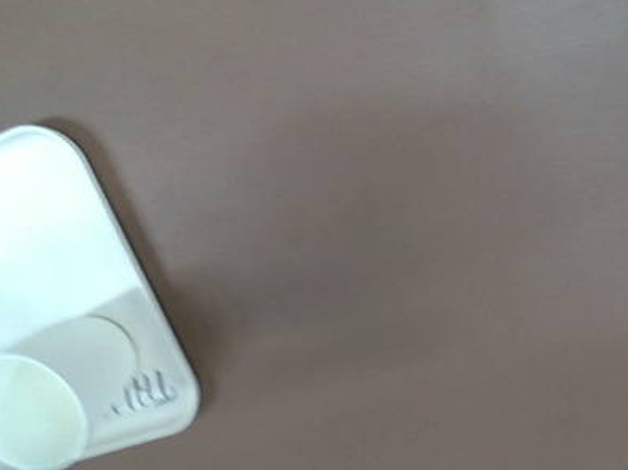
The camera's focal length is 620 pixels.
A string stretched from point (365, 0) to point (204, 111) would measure 0.11 m.
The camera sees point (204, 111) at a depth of 0.38 m.
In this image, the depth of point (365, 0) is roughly 0.35 m.
